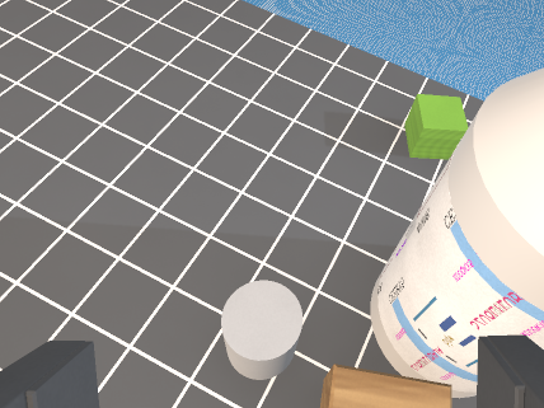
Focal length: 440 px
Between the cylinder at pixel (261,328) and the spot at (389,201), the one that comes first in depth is the cylinder at pixel (261,328).
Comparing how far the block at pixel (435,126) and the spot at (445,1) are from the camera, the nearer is the block at pixel (435,126).
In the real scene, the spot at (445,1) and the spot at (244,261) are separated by 81 inches, point to point.
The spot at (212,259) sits 8 inches from the camera.
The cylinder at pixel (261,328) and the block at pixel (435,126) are 5 inches apart.
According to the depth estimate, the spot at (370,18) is 70 inches from the camera.
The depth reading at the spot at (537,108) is 4 inches.
